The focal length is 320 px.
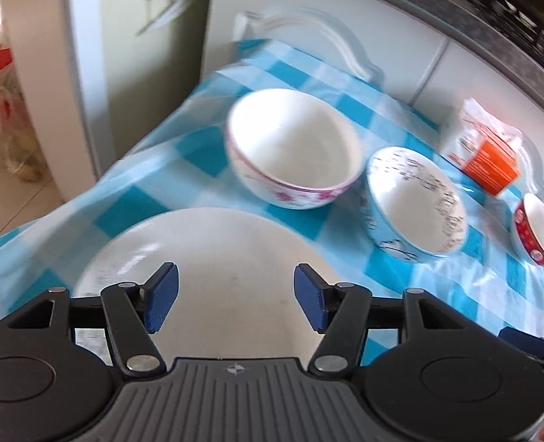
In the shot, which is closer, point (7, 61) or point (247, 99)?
point (247, 99)

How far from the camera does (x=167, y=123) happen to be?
346 mm

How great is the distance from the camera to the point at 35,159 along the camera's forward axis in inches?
34.88

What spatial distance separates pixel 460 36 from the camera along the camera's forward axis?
370 mm

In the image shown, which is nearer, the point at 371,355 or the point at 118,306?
the point at 118,306

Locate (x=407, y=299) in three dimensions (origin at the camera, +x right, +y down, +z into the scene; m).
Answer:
(0.041, 0.024, 0.091)

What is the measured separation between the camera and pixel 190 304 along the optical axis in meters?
0.240

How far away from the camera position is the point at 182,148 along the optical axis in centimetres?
33.3

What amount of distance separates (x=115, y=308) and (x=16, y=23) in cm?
61.6

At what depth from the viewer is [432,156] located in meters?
0.449

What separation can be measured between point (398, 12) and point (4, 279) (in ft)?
1.935

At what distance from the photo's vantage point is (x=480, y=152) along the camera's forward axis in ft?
1.349

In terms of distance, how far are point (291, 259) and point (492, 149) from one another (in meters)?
0.371

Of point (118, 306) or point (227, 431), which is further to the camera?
point (118, 306)

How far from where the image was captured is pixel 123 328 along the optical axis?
7.3cm

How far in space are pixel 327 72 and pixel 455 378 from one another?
20.33 inches

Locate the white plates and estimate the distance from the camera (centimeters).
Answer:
(214, 252), 24.9 centimeters

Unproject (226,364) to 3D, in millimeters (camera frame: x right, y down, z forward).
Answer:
(-9, 30, 63)

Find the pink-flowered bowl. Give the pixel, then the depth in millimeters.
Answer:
(293, 152), 353 millimeters
